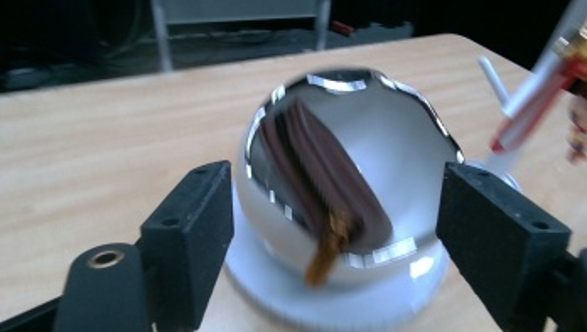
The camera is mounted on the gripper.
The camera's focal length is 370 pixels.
1. Straight-line distance, the spot at pixel x=446, y=83 to the spot at pixel x=393, y=71? (in meters)
~0.070m.
2. Estimate the camera's range to the spot at pixel x=363, y=123. (in meters)
~0.258m.
3. Would the spot at pixel x=449, y=105 be more than 1m from the camera in this shot? (yes/no)
No.
